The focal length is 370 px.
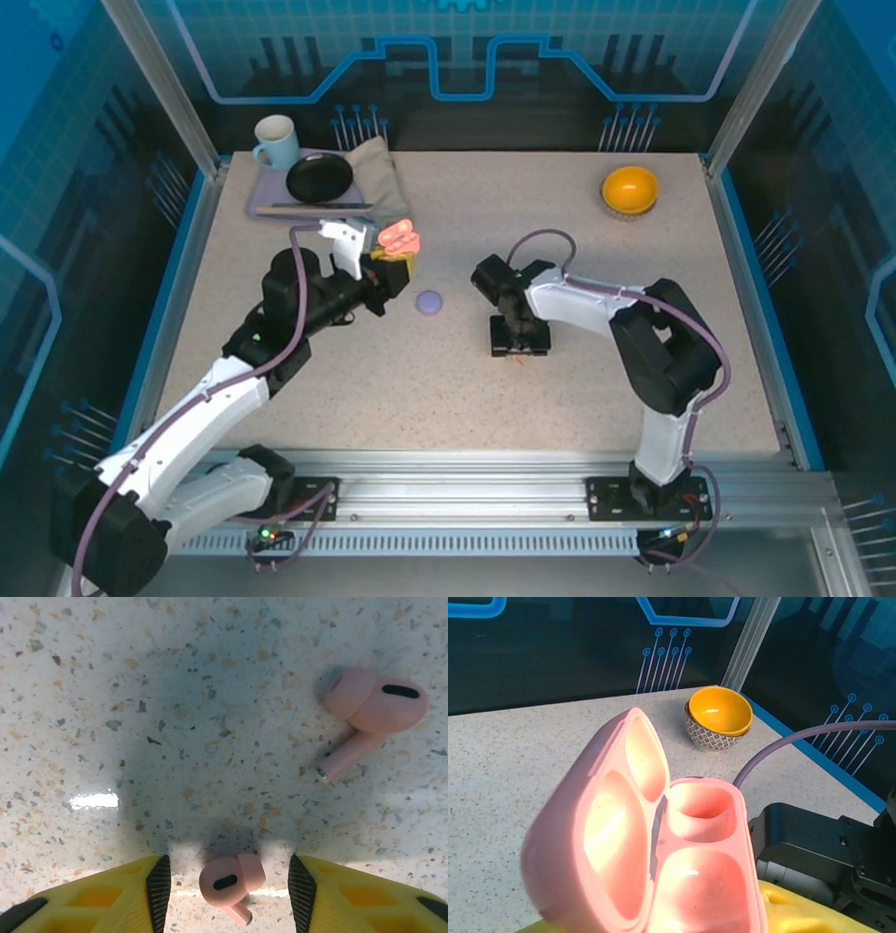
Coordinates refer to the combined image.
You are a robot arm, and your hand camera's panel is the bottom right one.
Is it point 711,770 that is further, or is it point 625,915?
point 711,770

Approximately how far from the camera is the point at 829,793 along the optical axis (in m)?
0.67

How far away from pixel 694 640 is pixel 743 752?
0.26 meters

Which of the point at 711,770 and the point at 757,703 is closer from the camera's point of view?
the point at 711,770

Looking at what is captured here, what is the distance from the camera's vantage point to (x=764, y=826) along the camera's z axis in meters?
0.21

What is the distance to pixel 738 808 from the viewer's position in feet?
0.28

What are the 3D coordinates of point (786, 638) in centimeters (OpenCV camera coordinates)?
(25.3, -28.0, 80.2)

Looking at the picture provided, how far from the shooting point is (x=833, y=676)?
29.16 inches

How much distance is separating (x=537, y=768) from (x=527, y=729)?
0.297ft

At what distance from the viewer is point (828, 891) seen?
20.8 cm

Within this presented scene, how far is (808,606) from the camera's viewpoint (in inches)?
29.42

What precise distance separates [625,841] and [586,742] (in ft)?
1.78

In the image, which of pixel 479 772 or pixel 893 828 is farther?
pixel 479 772

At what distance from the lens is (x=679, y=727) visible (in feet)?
2.30

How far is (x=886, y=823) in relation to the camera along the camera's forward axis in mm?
233

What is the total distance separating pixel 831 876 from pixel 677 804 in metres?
0.15

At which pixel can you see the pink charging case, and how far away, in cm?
(683, 892), 6.8 cm

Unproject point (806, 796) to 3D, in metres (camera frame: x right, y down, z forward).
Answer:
(0.238, 0.056, 0.637)
